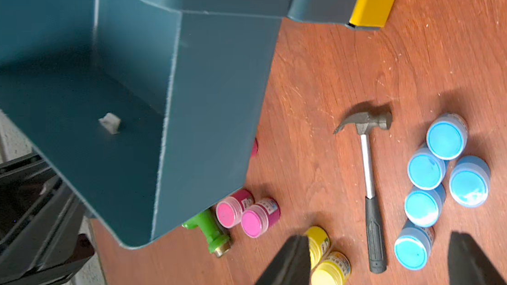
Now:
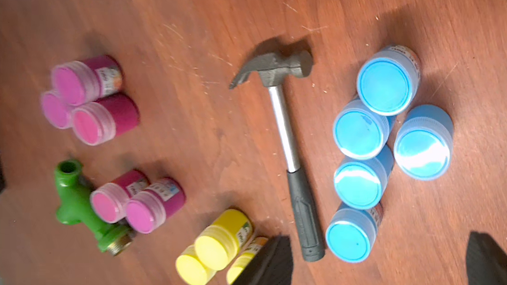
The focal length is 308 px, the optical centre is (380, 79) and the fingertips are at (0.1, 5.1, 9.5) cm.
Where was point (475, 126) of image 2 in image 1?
[506, 174]
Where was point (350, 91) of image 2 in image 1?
[416, 142]
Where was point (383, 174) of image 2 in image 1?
[439, 202]
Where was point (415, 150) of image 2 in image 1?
[463, 186]
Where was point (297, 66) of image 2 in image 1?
[383, 122]
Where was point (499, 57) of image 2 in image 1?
out of view
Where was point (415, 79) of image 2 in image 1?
[465, 136]
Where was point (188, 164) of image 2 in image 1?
[288, 188]
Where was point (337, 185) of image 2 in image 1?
[407, 207]
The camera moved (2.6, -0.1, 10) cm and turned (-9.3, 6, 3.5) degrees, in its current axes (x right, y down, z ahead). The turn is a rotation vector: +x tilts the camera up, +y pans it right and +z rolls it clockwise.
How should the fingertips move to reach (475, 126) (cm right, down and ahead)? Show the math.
In image 1: (506, 174)
Lens distortion: small, but non-square pixels can throw off triangulation
Depth ≈ 19.3 cm
Right of the camera ≈ 6.0 cm
Down from the camera ≈ 2.8 cm
Offset = (right, down, depth) - fingertips = (6.0, 2.8, 19.3) - (0.1, 5.1, 9.5) = (5.9, -2.3, 9.8) cm
Is that point where the fingertips would close? no
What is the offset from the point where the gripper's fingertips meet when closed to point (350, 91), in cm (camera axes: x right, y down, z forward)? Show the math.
In image 1: (416, 142)
Lens distortion: small
With the camera's turn undone = (416, 142) rotated by (9.3, -6, -3.5) degrees = (385, 90)
Parallax in x = 385 - 350 = 35 px
Pixels from centre = 385 - 380 = 5 px
Depth = (focal length · move right - pixels from centre · move ahead) / parallax = (308 · 2.6 - 5 · 10) / 35 = (800.8 - 50) / 35 = 750.8 / 35 = 21.5 cm
Right of the camera = (x - centre x) · depth / focal length = (350 - 380) · 21.5 / 308 = -2.1 cm
Down from the camera = (y - centre y) · depth / focal length = (91 - 79) · 21.5 / 308 = 0.8 cm
Offset = (right, down, depth) - fingertips = (-2.1, 0.8, 21.5) - (0.1, 5.1, 9.5) = (-2.2, -4.3, 12.0) cm
Is that point where the fingertips would close? no
